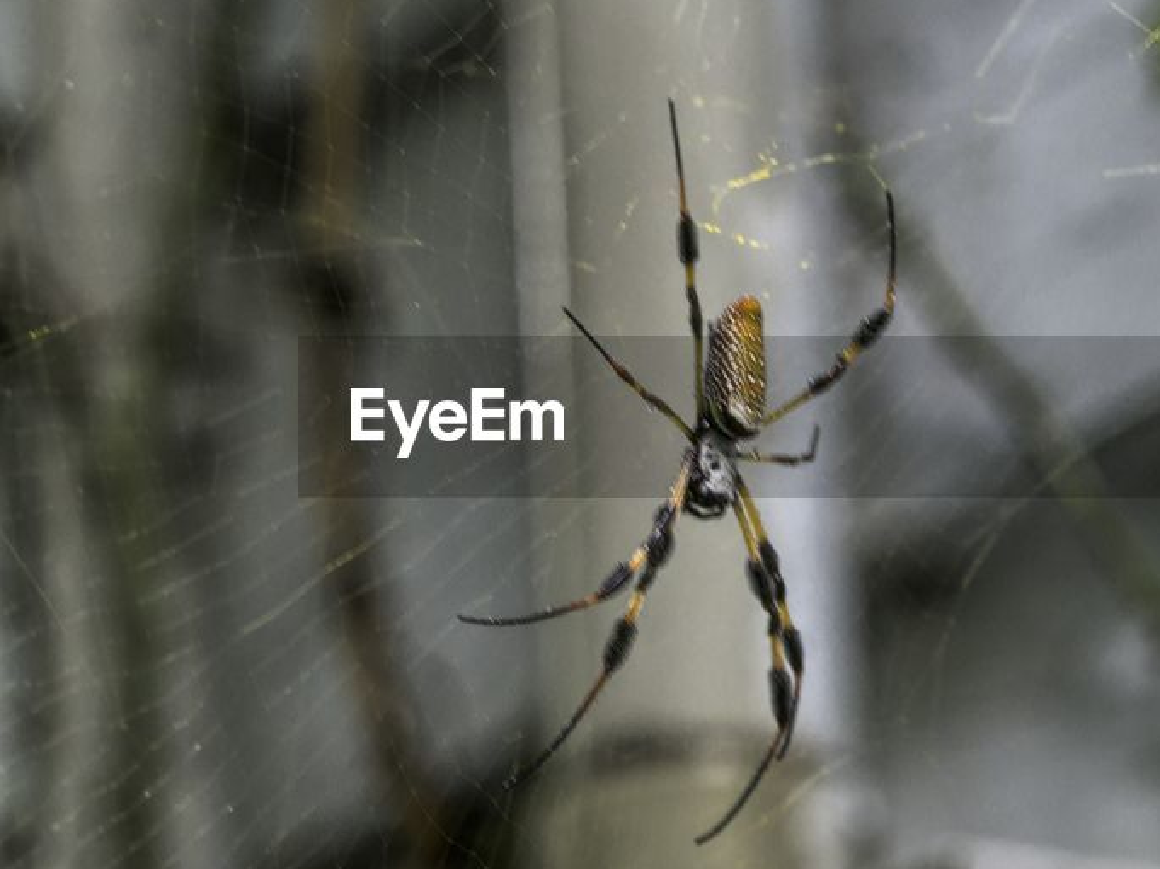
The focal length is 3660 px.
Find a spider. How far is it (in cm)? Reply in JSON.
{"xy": [716, 488], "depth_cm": 48.0}
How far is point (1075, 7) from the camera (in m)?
0.639
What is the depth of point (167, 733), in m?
0.671
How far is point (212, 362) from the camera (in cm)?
69.1
